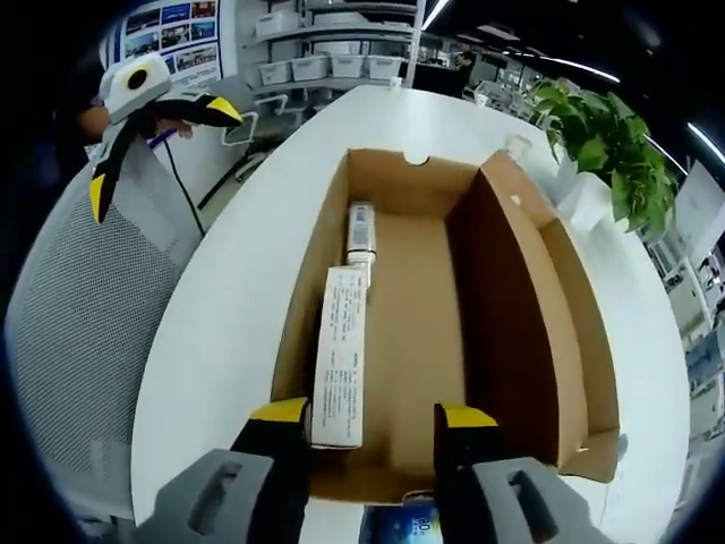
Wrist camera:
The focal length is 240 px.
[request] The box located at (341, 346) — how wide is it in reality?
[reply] approx. 2.7 centimetres
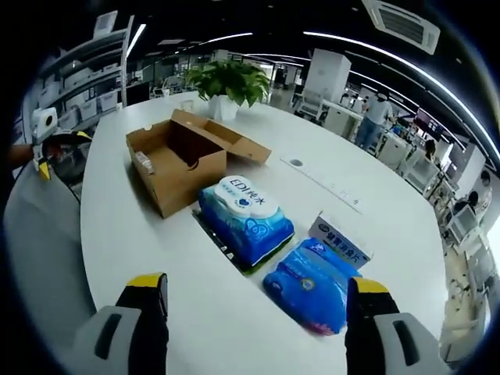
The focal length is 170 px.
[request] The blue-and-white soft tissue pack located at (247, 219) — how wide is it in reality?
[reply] approx. 13.8 centimetres
